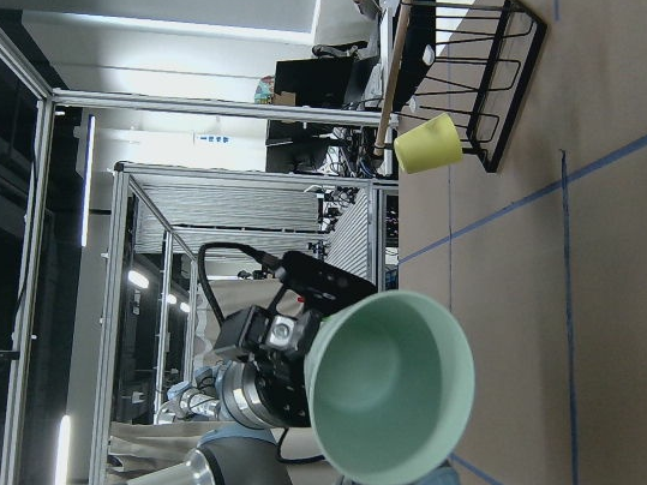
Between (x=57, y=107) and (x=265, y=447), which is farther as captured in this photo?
(x=57, y=107)

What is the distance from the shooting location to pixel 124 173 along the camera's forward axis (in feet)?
6.768

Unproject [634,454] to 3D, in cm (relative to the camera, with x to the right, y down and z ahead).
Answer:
(29.3, 20.0, 52.4)

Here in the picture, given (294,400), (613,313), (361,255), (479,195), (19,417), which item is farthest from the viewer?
(361,255)

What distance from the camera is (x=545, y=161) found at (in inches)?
28.21

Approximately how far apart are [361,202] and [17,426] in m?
1.429

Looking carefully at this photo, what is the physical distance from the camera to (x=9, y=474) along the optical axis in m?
1.231

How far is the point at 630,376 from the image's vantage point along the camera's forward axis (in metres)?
0.535

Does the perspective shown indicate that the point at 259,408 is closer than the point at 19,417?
Yes

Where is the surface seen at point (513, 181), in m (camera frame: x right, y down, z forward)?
(0.274, -0.087, 0.808)

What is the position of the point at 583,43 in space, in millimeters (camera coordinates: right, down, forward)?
(297, -226, 641)

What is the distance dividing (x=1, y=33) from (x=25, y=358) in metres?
0.721

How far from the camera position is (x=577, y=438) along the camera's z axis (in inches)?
24.33

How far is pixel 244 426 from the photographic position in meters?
0.629

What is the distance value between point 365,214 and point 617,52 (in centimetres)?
161.2

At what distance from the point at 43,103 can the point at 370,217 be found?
3.958 ft

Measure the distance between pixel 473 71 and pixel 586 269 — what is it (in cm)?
49.0

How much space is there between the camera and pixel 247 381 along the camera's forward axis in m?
0.536

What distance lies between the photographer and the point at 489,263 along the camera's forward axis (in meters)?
0.879

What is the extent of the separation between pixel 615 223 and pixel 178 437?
1.676 meters

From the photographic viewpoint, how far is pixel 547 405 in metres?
0.686

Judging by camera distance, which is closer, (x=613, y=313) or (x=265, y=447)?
(x=613, y=313)

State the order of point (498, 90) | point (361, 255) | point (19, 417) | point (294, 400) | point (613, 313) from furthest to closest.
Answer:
point (361, 255), point (19, 417), point (498, 90), point (613, 313), point (294, 400)
